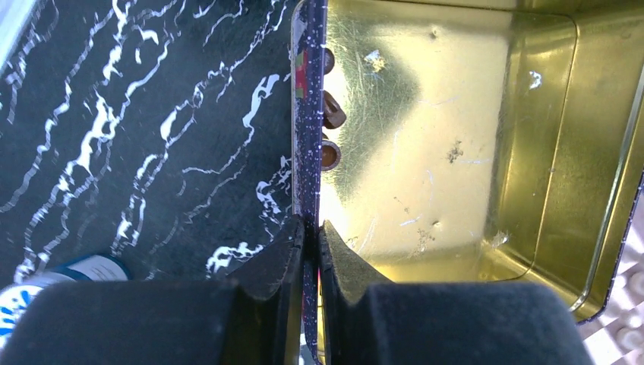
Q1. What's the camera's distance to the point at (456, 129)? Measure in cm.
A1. 23.6 cm

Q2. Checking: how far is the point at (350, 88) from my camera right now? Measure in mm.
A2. 222 mm

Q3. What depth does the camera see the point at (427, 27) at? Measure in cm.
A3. 22.3 cm

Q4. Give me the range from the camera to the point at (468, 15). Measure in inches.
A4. 9.0 in

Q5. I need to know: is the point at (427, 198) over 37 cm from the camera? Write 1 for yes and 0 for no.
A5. 0

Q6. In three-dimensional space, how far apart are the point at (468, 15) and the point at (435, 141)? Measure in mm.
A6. 90 mm

